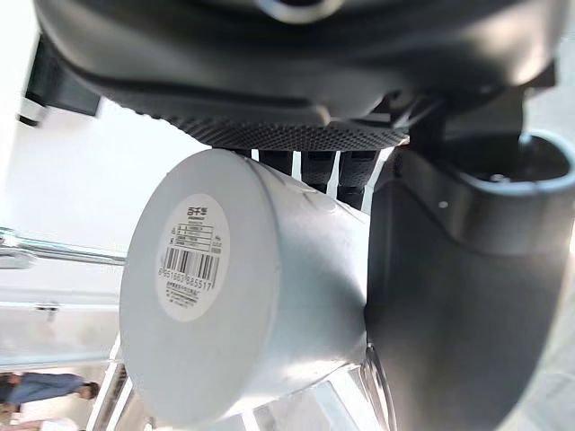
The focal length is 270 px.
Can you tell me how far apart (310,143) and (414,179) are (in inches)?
1.43

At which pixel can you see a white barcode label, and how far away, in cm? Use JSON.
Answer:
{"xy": [189, 257], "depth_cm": 7.0}

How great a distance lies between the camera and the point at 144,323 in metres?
0.075

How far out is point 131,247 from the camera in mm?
89

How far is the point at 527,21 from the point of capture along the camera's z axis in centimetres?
3.6

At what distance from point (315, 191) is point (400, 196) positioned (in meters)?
0.039

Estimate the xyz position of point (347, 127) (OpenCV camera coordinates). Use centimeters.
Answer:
(1.1, -2.4, 6.4)

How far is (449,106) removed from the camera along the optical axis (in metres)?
0.047

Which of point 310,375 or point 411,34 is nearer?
point 411,34

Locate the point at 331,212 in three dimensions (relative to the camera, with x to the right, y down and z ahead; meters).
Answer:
(0.009, -0.005, 0.078)

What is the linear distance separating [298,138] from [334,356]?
57mm

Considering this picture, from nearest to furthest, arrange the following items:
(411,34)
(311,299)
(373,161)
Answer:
(411,34), (311,299), (373,161)

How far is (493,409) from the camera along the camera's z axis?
46 mm

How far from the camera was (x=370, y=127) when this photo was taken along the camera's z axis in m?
0.061

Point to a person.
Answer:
(41, 391)

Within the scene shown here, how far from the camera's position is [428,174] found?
0.149 feet

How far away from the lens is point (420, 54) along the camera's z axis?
40mm

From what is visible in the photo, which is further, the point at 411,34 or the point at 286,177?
the point at 286,177
